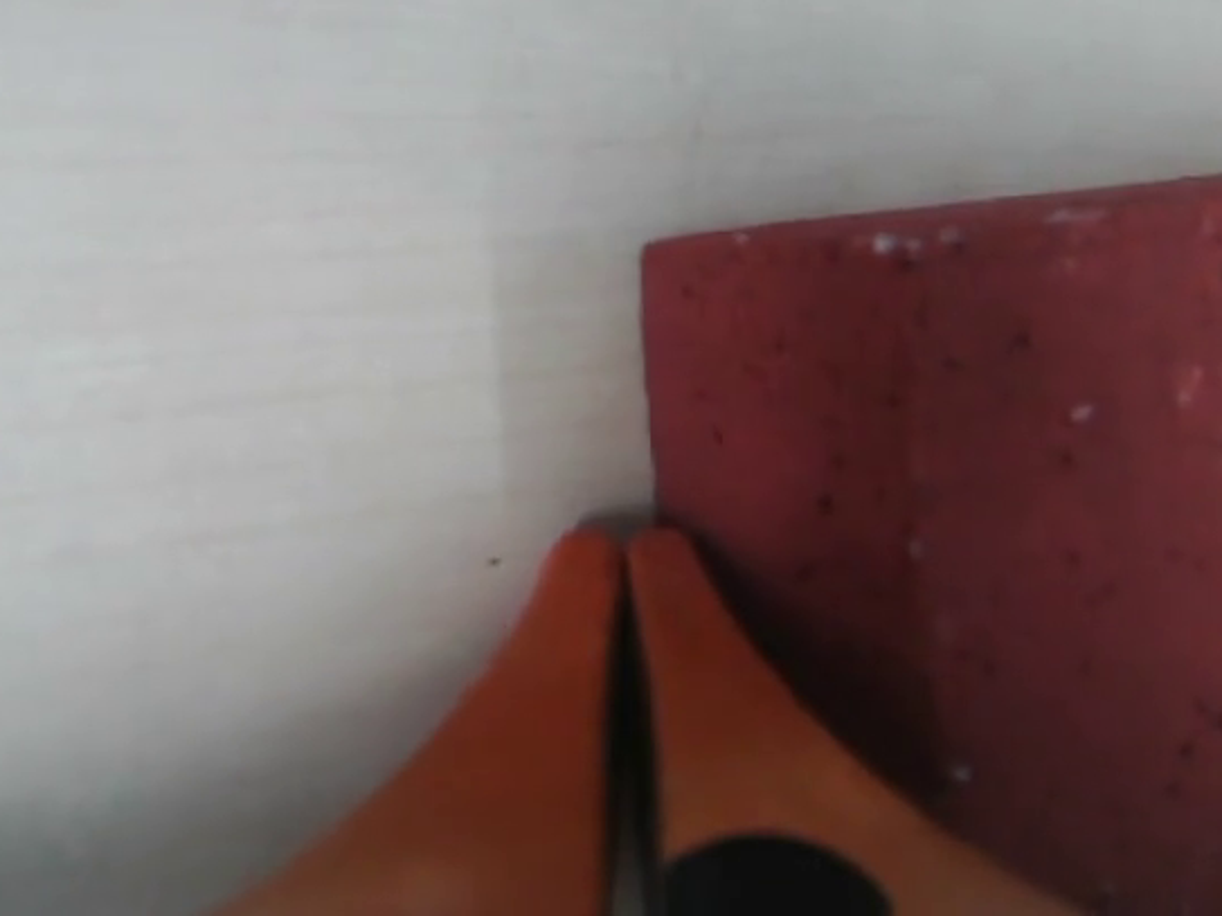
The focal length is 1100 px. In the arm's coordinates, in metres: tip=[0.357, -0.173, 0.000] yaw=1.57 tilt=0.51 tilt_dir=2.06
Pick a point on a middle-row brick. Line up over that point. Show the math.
Middle-row brick: at (973, 514)
Going straight down, the gripper lands at: (626, 620)
Offset right in the image ≈ 0.008 m
Offset up in the image ≈ 0.022 m
Image right, in the arm's axes = (cos(yaw), sin(yaw)) = (cos(1.57), sin(1.57)) = (0.001, 1.000)
Image up, in the arm's axes = (-sin(yaw), cos(yaw)) = (-1.000, 0.001)
Move = offset right × image right + offset up × image up = 0.008 × (0.001, 1.000) + 0.022 × (-1.000, 0.001) = (-0.022, 0.008) m
New position = tip + move = (0.357, -0.173) + (-0.022, 0.008) = (0.335, -0.165) m
Distance to move = √((-0.022)² + 0.008²) = 0.023 m
Lined up to begin with (within 0.02 m)? 0.023 ≥ 0.02, so no
